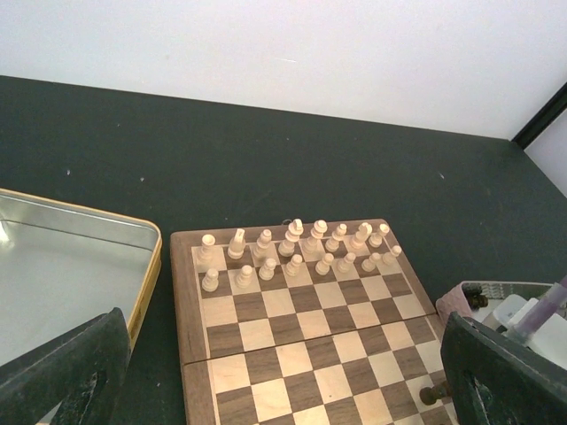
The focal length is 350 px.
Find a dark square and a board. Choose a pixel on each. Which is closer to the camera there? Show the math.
Dark square: pixel (236, 409), depth ~ 28.7 cm
Board: pixel (231, 327), depth ~ 33.0 cm
Compare the depths: 28.7 < 33.0
Closer: dark square
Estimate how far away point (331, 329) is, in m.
0.36
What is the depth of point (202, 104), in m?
0.59
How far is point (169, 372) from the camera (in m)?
0.31
